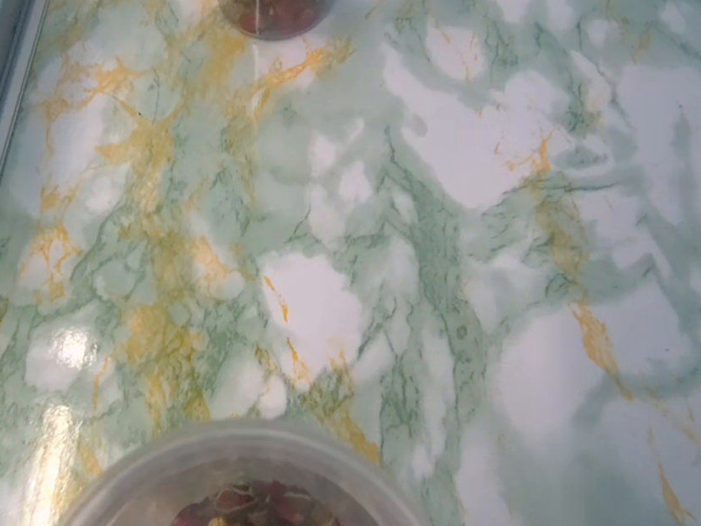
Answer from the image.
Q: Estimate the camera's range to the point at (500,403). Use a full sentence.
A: The z-distance from the camera to the point at (500,403) is 0.223 metres.
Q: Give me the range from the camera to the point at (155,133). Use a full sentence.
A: Seen from the camera, the point at (155,133) lies at a depth of 0.252 metres.
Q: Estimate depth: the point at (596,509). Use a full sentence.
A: The point at (596,509) lies at roughly 0.213 metres from the camera.
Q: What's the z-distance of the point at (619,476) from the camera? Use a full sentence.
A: The range from the camera to the point at (619,476) is 0.220 metres.
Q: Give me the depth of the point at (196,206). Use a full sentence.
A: The image puts the point at (196,206) at a depth of 0.239 metres.
